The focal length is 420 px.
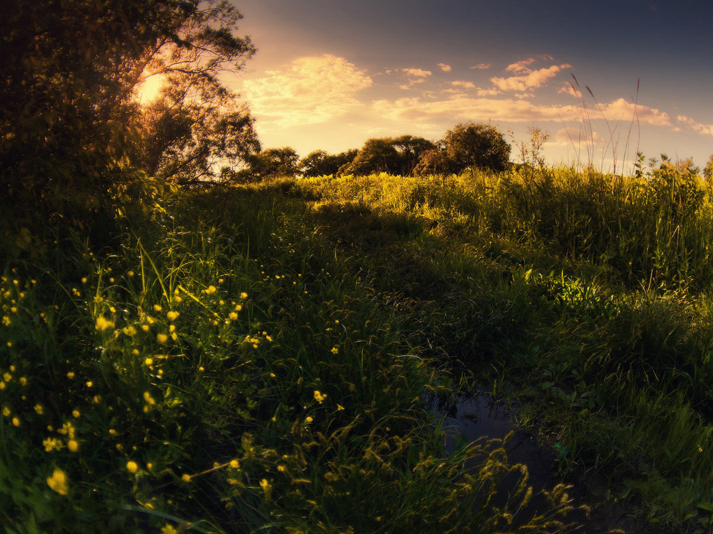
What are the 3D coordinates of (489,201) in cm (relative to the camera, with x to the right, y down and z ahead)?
(221, -108, 701)

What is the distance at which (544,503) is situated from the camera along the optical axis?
2.10 m

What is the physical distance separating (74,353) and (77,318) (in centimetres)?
33

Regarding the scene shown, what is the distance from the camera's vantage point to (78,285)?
3012mm

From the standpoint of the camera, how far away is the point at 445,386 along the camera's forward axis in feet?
9.14

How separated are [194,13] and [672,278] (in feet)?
30.2

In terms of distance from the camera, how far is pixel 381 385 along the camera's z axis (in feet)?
8.33

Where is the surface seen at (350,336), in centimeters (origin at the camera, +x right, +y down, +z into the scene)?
(-4, 47, 283)

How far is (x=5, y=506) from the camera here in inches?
60.7

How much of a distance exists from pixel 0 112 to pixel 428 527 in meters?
3.99

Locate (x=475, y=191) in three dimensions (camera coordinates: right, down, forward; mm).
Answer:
(2263, -1427, 8032)

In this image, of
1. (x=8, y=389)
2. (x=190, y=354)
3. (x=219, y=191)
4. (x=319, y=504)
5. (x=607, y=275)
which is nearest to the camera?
(x=319, y=504)

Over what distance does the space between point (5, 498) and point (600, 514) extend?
100 inches

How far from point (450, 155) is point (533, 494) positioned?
17.4m

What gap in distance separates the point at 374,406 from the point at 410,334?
0.99 m

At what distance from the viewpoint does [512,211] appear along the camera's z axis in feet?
21.0

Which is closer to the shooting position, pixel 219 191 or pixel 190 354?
pixel 190 354

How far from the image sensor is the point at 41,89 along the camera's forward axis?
11.0 feet

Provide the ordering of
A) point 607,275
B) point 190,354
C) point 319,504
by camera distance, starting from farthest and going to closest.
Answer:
1. point 607,275
2. point 190,354
3. point 319,504

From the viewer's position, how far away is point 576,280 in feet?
13.2

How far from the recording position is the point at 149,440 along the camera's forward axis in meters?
1.86

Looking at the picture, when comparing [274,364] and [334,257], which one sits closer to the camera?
[274,364]
